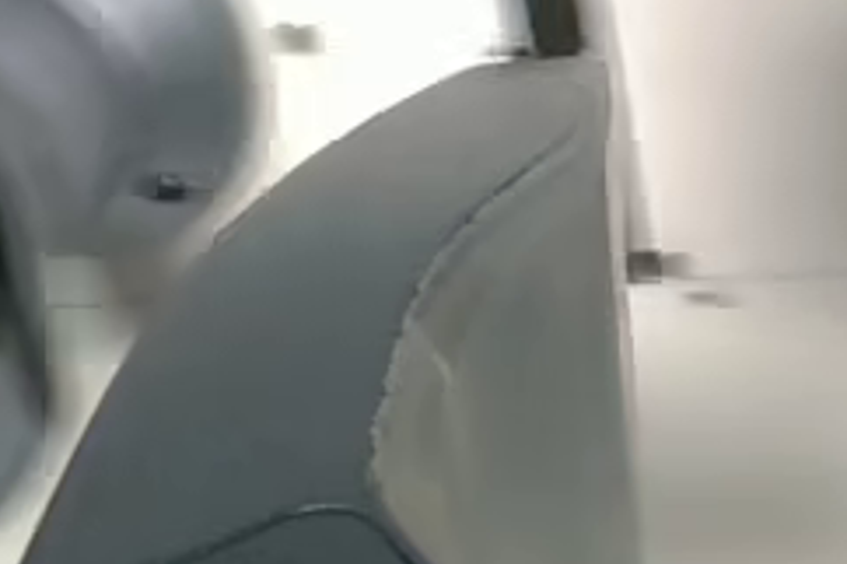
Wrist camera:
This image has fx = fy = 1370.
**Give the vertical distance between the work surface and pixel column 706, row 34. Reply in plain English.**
It's 0.0 cm up.

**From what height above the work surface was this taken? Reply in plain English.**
It's 28.7 cm up.

